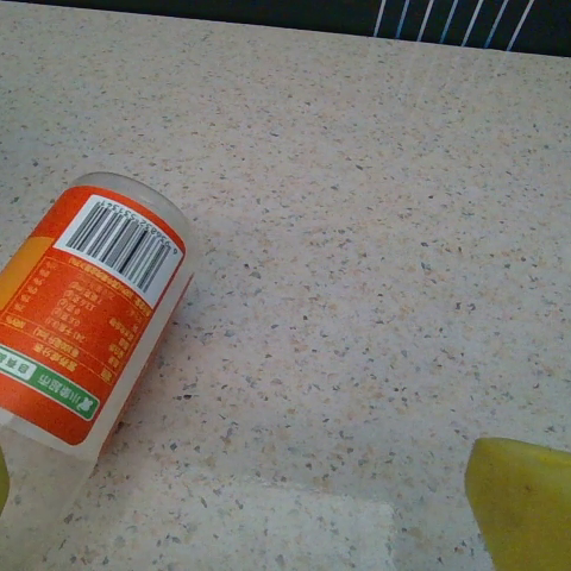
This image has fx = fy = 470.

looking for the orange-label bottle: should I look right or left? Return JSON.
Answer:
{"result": "left"}
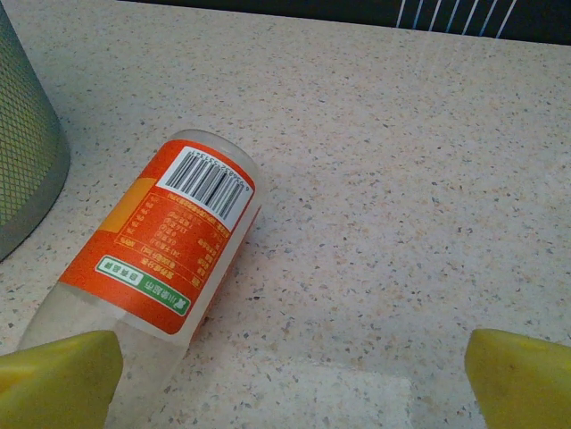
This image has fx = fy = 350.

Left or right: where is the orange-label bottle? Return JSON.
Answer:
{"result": "left"}
